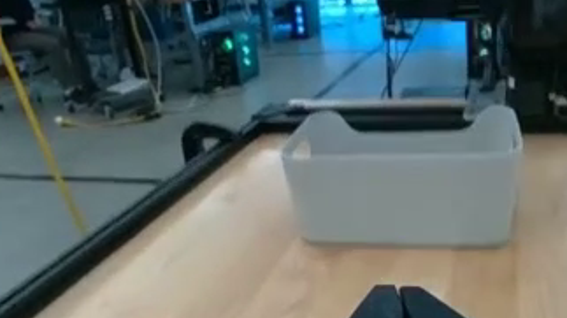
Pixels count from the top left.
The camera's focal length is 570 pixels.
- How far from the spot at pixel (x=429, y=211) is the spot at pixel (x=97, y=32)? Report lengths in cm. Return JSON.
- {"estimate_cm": 451.7}
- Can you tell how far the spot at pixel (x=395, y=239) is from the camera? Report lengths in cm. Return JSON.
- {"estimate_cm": 46.4}
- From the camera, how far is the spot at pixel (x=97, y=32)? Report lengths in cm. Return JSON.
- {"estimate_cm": 458.1}
